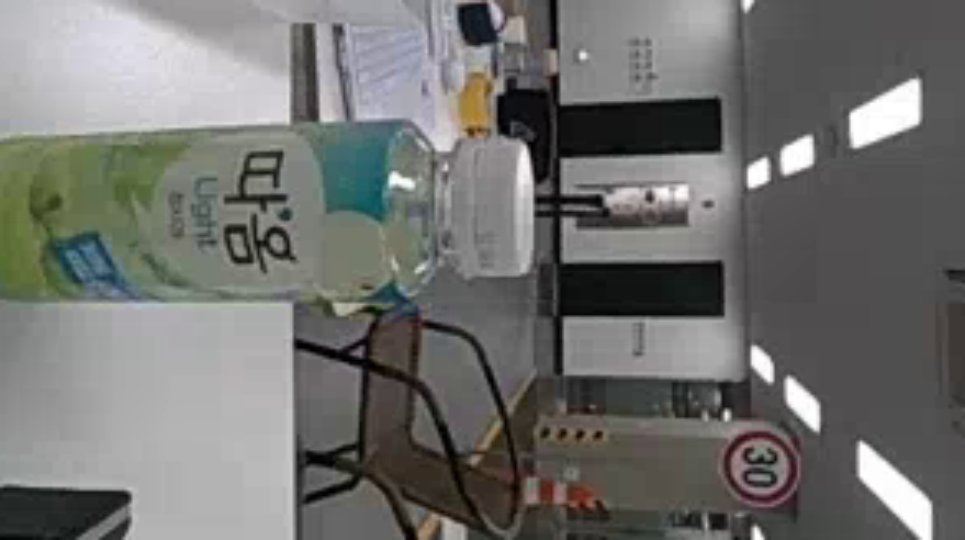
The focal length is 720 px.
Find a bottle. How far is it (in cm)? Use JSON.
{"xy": [215, 215], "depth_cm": 20.1}
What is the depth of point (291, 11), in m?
0.434
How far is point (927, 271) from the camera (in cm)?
389.6
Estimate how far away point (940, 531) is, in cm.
365.6
